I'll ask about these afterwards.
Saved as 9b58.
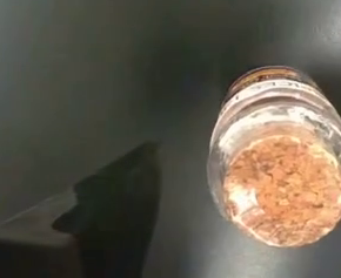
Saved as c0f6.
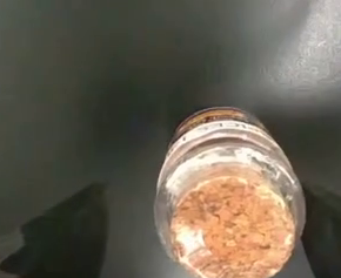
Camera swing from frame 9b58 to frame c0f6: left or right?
right
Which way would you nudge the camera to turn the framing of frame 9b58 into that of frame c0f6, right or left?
right
